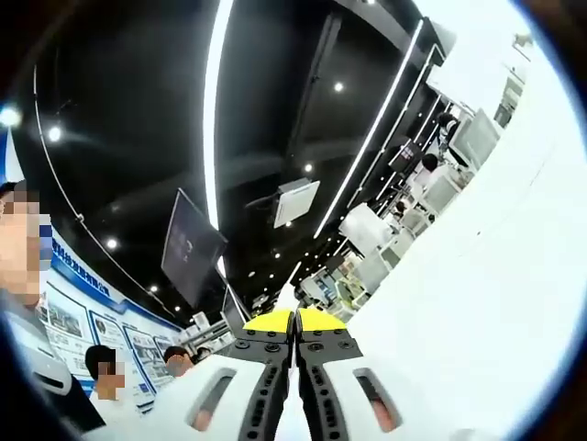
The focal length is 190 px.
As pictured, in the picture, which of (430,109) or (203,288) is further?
(430,109)

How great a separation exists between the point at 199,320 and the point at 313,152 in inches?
176.91

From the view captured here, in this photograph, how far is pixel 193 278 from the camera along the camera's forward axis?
34.01 inches

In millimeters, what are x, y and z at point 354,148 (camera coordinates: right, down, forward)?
(1361, -1683, 3976)

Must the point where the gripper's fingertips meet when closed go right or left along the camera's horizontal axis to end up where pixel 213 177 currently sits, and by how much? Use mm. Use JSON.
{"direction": "left", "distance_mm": 930}

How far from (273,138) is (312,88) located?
953 mm

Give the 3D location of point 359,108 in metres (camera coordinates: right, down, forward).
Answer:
(1.281, -2.219, 3.123)

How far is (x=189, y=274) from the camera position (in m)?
0.869

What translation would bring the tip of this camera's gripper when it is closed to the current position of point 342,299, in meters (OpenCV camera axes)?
(0.603, 0.917, 2.130)

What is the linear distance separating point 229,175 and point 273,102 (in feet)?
3.941

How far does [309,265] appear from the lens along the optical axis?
5.423 m

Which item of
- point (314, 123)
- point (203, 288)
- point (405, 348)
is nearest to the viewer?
point (405, 348)

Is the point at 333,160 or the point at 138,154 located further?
the point at 333,160

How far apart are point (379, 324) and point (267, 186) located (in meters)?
3.102

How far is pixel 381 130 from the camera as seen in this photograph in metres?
4.100

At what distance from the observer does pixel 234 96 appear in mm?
1794

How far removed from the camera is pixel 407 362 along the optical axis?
0.498 feet

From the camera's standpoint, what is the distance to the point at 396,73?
2.609 metres

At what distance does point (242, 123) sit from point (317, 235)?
4.038 metres

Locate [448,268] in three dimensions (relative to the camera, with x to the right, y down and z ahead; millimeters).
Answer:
(293, 87, 274)

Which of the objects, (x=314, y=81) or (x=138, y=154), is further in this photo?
(x=314, y=81)

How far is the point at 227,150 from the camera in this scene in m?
2.297

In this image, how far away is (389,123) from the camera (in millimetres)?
4111

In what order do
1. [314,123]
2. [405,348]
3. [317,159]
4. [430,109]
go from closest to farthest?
[405,348], [314,123], [317,159], [430,109]

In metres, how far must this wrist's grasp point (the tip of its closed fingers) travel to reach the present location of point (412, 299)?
0.320

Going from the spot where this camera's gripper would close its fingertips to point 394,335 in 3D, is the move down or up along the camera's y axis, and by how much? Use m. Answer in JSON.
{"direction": "down", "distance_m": 0.129}

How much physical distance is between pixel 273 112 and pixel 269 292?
5.066 m
